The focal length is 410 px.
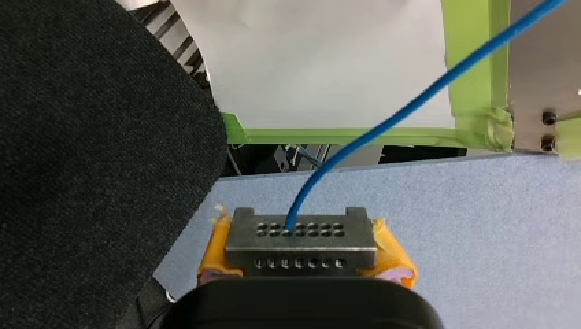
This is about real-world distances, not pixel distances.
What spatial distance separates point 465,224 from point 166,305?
1.733 feet

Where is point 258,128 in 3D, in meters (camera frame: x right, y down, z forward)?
(-0.040, -0.057, 0.485)

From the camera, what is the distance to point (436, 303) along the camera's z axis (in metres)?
0.541

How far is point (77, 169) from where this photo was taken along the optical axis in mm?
361

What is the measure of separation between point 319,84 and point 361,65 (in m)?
0.050

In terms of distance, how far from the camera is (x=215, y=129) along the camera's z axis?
1.562ft

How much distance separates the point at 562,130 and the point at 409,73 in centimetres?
13.0

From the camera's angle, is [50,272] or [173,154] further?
[173,154]

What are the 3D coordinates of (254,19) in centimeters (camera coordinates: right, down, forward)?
(-3.5, -14.3, 37.8)

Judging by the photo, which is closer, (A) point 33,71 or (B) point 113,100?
(A) point 33,71

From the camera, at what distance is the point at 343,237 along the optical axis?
11.8cm

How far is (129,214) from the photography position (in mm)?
398

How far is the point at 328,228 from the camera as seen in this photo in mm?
123

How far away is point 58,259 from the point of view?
351 mm

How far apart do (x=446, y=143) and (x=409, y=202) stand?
0.235ft

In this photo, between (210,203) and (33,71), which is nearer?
(33,71)

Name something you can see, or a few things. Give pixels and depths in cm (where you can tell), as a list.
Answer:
- blue cable (391, 122)
- blue-grey board (481, 221): 42.8 cm

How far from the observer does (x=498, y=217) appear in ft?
1.376
